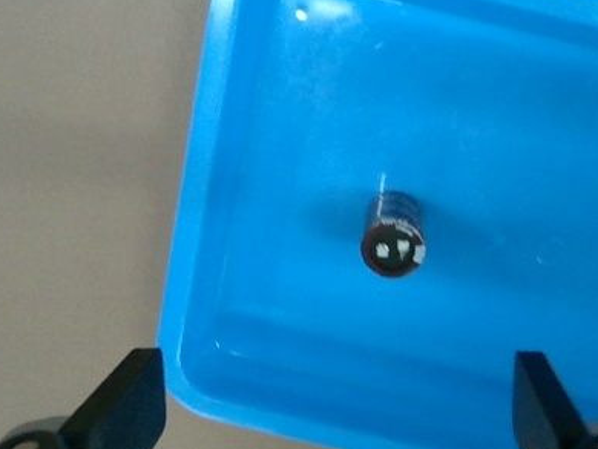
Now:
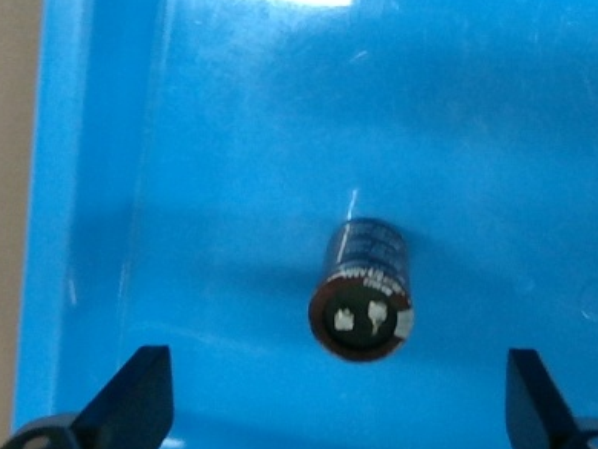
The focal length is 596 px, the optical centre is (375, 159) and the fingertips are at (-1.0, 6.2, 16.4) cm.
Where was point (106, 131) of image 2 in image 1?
[231, 127]
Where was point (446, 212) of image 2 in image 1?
[448, 188]
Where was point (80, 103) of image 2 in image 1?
[219, 108]
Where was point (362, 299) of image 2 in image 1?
[394, 237]
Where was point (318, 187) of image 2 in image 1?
[361, 169]
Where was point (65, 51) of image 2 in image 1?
[213, 76]
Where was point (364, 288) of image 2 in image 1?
[395, 231]
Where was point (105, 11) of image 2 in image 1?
[237, 53]
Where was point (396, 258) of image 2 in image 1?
[414, 214]
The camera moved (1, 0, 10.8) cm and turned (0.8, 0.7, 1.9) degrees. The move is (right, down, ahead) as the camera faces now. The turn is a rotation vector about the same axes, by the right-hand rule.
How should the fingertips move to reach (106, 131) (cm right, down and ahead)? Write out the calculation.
Same point in image 1: (231, 127)
Lens distortion: small
Without the rotation = (231, 127) rotated by (-0.8, -0.7, -1.9) degrees = (223, 140)
Disparity in x = 223 − 106 = 117 px
Pixels from centre = 223 − 375 = -152 px
Depth = (focal length × move right − pixels from centre × move ahead) / disparity = (596 × 1 − (-152) × 10.8) / 117 = (596 − (-1641.6)) / 117 = 2237.6 / 117 = 19.1 cm
Right of the camera = (x − centre x) × depth / focal length = (106 − 375) × 19.1 / 596 = -8.6 cm
Down from the camera = (y − centre y) × depth / focal length = (131 − 159) × 19.1 / 596 = -0.9 cm
Offset = (right, down, depth) − fingertips = (-8.6, -0.9, 19.1) − (-1.0, 6.2, 16.4) = (-7.6, -7.1, 2.7) cm
Is that point where the fingertips would close? no
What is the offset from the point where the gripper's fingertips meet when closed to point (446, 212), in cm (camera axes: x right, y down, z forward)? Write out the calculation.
Same point in image 1: (448, 188)
Lens distortion: small
Without the rotation = (448, 188) rotated by (-0.8, -0.7, -1.9) degrees = (442, 194)
Disparity in y = 194 − 212 = -18 px
Pixels from centre = 194 − 159 = 35 px
Depth = (focal length × move down − pixels from centre × move ahead) / disparity = (596 × 0 − 35 × 10.8) / (-18) = (0 − 378) / (-18) = -378 / (-18) = 21.0 cm
Right of the camera = (x − centre x) × depth / focal length = (446 − 375) × 21.0 / 596 = 2.5 cm
Down from the camera = (y − centre y) × depth / focal length = (212 − 159) × 21.0 / 596 = 1.9 cm
Offset = (right, down, depth) − fingertips = (2.5, 1.9, 21.0) − (-1.0, 6.2, 16.4) = (3.5, -4.3, 4.6) cm
Is that point where the fingertips would close? no
